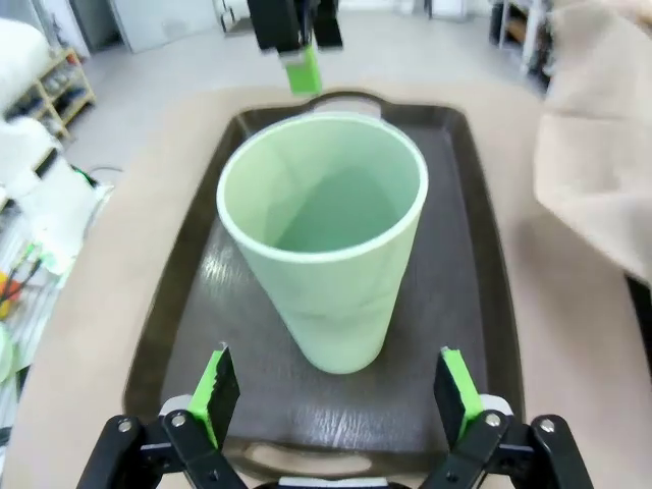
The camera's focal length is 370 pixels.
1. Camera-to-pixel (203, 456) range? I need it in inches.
3.0 in
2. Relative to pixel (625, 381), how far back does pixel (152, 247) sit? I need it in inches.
5.1 in
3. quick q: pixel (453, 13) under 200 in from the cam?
Yes
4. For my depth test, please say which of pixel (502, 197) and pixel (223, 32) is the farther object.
Pixel (223, 32)
